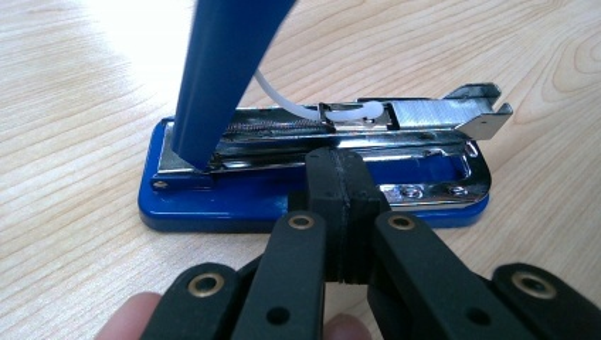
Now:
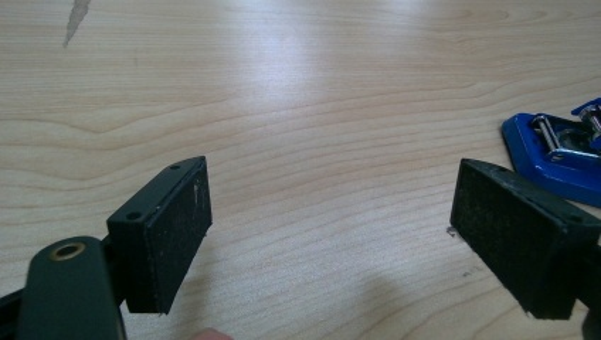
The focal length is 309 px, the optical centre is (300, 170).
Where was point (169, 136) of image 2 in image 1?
out of view
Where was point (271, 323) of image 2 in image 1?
out of view
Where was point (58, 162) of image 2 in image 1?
out of view
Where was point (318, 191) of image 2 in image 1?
out of view
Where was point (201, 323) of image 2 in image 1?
out of view
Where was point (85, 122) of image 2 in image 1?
out of view
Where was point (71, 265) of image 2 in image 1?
on the gripper
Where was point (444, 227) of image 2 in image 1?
out of view
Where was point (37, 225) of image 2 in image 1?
out of view
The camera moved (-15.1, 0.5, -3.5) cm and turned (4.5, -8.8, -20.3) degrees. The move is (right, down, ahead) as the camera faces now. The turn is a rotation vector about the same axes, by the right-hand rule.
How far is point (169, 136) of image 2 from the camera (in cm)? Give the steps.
In image 1: out of view, so can't triangulate
Estimated depth: about 13.8 cm
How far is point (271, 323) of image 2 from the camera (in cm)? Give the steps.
In image 1: out of view, so can't triangulate
Estimated depth: about 10.0 cm
